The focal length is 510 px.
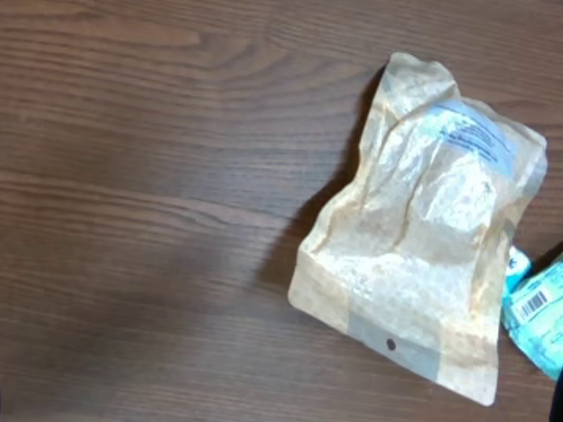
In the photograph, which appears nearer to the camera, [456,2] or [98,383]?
[98,383]

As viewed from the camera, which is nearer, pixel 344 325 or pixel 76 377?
pixel 344 325

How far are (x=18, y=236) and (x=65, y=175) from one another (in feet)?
0.18

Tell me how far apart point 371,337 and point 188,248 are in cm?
14.2

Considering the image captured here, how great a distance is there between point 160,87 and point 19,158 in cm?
11.1

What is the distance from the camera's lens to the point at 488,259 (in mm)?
361

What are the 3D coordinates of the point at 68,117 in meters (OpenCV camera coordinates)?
(-0.152, -0.067, 0.355)

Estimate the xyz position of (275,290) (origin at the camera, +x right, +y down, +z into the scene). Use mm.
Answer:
(-5, 59, 382)

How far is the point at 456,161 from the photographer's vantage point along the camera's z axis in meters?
0.37

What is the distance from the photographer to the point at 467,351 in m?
0.35

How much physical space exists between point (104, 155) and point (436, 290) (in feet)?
0.81

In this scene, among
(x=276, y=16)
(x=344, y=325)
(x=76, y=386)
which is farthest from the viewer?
(x=276, y=16)

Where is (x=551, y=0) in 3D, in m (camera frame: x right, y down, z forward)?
(0.219, -0.172, 0.428)

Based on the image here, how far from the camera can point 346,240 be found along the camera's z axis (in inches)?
13.50

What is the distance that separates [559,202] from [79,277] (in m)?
0.38

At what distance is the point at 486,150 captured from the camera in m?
0.37

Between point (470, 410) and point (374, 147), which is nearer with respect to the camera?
point (374, 147)

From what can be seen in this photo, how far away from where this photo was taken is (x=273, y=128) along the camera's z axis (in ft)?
1.26

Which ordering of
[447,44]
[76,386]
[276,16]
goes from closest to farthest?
[76,386] → [276,16] → [447,44]

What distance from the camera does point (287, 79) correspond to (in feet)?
1.26

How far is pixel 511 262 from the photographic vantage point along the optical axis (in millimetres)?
386

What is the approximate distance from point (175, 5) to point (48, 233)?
0.623 ft

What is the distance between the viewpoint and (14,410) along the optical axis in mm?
346
